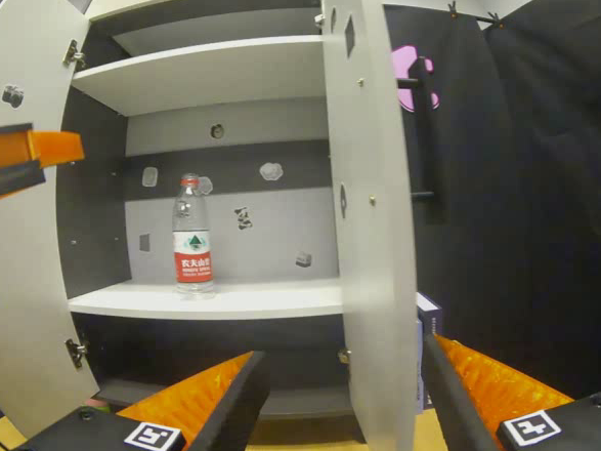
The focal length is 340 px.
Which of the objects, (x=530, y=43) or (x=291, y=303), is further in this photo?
(x=530, y=43)

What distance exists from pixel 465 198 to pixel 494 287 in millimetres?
395

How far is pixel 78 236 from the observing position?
0.556 meters

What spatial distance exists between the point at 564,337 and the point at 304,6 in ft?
4.547

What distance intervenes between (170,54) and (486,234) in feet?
3.668

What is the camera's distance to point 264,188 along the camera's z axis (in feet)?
2.598

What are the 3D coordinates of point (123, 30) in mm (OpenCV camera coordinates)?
(-427, -492, 541)

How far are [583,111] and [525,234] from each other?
22.06 inches

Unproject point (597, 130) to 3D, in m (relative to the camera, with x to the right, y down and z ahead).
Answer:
(0.908, -0.324, 0.655)

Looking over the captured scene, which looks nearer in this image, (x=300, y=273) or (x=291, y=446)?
(x=291, y=446)

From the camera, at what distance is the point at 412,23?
103.6 cm

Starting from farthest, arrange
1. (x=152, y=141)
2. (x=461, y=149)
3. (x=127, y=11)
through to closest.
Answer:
(x=461, y=149) > (x=152, y=141) > (x=127, y=11)

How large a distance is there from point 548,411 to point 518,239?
1.199 m

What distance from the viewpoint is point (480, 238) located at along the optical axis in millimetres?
1028

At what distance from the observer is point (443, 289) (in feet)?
3.426

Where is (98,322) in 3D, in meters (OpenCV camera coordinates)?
(-0.437, 0.237, 0.577)

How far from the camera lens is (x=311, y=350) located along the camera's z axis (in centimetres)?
78.3

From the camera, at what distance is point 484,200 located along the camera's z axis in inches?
40.23

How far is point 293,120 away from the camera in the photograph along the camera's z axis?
77.7 centimetres

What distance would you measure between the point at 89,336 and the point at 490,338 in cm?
128.8

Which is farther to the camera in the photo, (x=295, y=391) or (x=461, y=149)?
(x=461, y=149)

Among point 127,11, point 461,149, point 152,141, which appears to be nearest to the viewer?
point 127,11

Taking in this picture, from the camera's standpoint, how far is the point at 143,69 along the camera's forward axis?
0.496 metres
